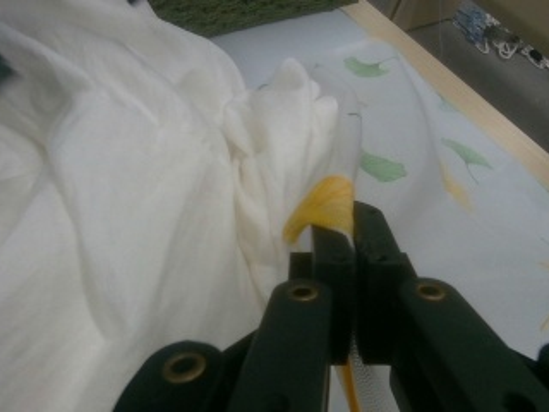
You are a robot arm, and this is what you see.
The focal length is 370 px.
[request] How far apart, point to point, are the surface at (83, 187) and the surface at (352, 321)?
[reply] Roughly 0.115 m
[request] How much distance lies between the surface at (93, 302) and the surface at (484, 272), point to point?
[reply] Roughly 0.275 m
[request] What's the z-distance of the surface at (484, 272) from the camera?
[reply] Roughly 0.285 m
